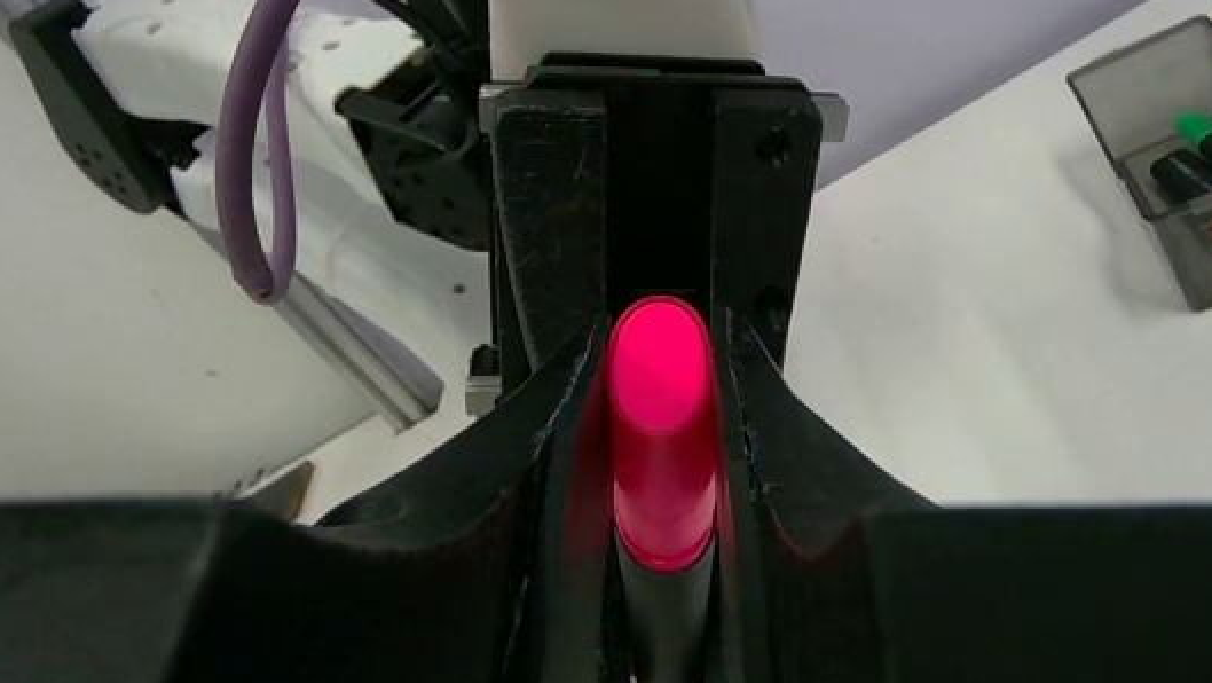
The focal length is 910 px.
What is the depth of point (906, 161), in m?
0.683
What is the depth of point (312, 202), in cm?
44.0
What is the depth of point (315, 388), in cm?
85.9
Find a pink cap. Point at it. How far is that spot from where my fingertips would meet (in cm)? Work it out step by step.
Where the fingertips would meet: pixel (664, 340), depth ≈ 14.9 cm
Pink cap: pixel (658, 358), depth ≈ 12.1 cm
Ahead = object depth − fingertip depth = 12.1 − 14.9 = -2.8 cm
Right of the fingertips ≈ 0.0 cm
Down from the fingertips ≈ -0.1 cm
Total distance = √(ahead² + right² + down²) = √((-2.8)² + 0.0² + (-0.1)²) = 2.8 cm
